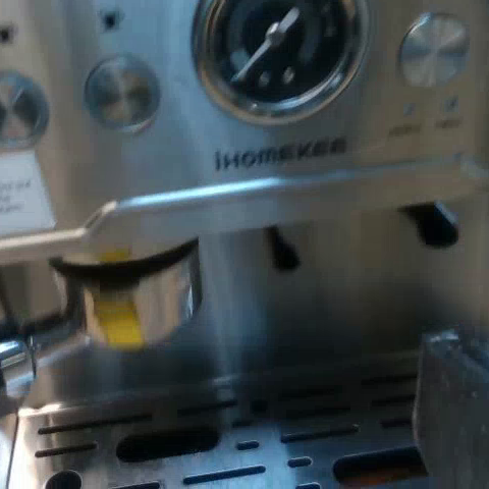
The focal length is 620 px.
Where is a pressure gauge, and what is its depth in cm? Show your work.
Location: (275, 60)
Edges: (196, 62), (361, 62)
Size in pixels = 361 - 196 = 165 px
Physical size ≈ 4.7 cm
Depth = focal length · physical size / size in pixels = 620 · 4.7 / 165 = 17.7 cm
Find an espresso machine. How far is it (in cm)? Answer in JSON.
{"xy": [203, 216], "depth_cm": 19.4}
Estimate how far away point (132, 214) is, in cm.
19.1
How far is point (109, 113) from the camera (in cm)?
17.4
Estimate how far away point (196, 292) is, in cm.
25.7
